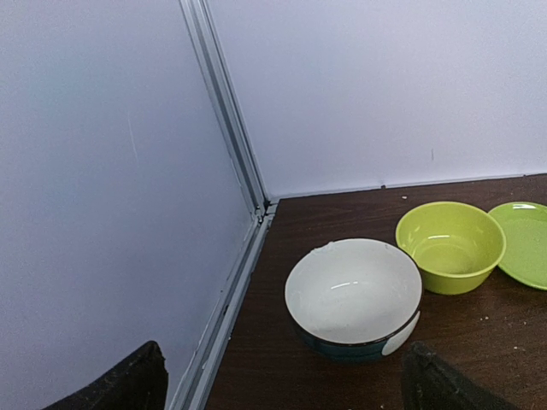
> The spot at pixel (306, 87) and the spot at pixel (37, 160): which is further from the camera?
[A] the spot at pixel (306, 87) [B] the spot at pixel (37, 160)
A
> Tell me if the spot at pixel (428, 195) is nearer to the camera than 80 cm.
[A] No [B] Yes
B
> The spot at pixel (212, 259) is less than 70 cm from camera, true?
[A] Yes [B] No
A
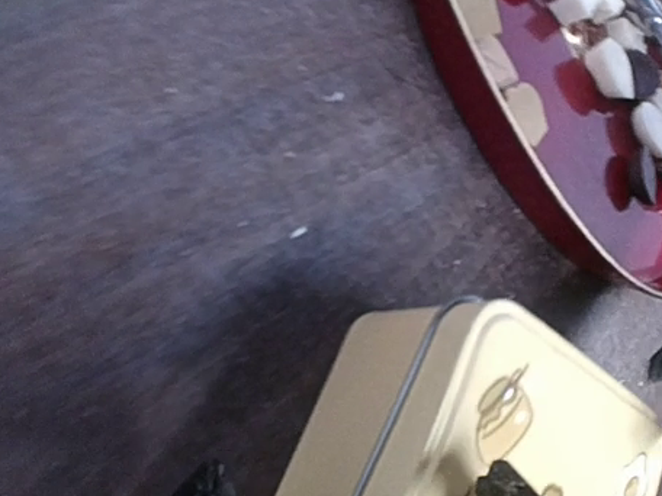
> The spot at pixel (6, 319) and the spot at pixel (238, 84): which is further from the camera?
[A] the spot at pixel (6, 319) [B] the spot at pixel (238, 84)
B
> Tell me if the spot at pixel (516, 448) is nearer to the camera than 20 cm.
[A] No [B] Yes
B
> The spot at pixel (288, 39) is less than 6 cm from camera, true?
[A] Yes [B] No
B
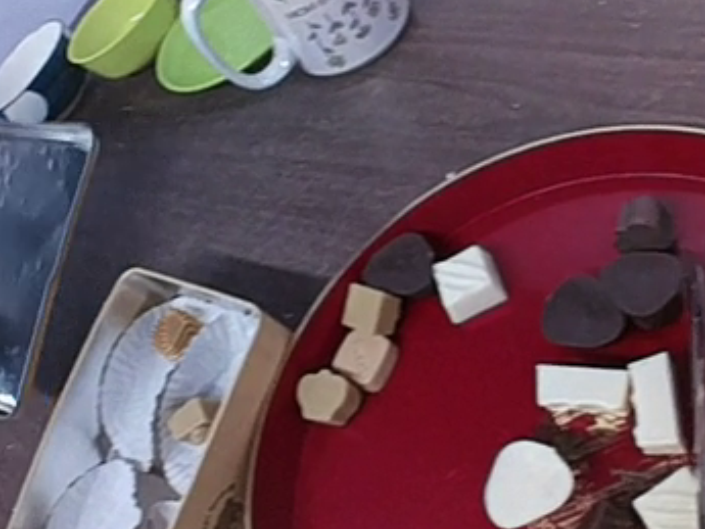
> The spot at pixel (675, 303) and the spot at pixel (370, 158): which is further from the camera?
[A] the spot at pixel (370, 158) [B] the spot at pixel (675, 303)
A
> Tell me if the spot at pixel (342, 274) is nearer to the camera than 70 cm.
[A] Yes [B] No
A
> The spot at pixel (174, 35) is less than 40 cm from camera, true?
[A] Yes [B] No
B
